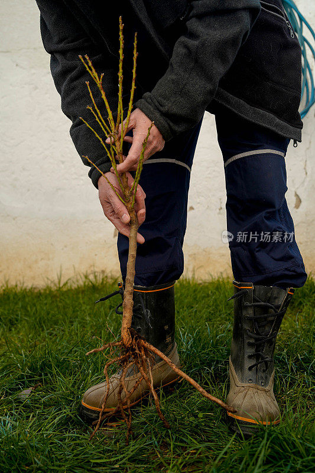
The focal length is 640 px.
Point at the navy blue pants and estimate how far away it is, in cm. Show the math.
Location: (243, 207)
Endpoints: (119, 234), (284, 193)
Apparent size = sqrt((284 - 119)^2 + (234 - 193)^2) = 170 px
Real size ≈ 38.8 cm
Distance = focal length * real size / apparent size = 640 * 38.8 / 170 = 146.1 cm
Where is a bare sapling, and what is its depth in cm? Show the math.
Location: (126, 194)
Endpoints: (120, 17), (126, 440)
Apparent size = sqrt((126 - 120)^2 + (440 - 17)^2) = 423 px
Real size ≈ 89.8 cm
Distance = focal length * real size / apparent size = 640 * 89.8 / 423 = 135.9 cm
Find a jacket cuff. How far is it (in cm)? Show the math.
Location: (154, 115)
Endpoints: (142, 97), (170, 139)
Apparent size = sqrt((170 - 142)^2 + (139 - 97)^2) = 50 px
Real size ≈ 10.0 cm
Distance = focal length * real size / apparent size = 640 * 10.0 / 50 = 128.0 cm
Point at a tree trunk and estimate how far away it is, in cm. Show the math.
Location: (129, 281)
Endpoints: (126, 346), (133, 209)
Apparent size = sqrt((133 - 126)^2 + (346 - 209)^2) = 137 px
Real size ≈ 28.8 cm
Distance = focal length * real size / apparent size = 640 * 28.8 / 137 = 134.5 cm
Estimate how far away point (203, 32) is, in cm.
123.5
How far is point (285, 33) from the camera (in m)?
1.427
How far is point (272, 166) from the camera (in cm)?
144.0
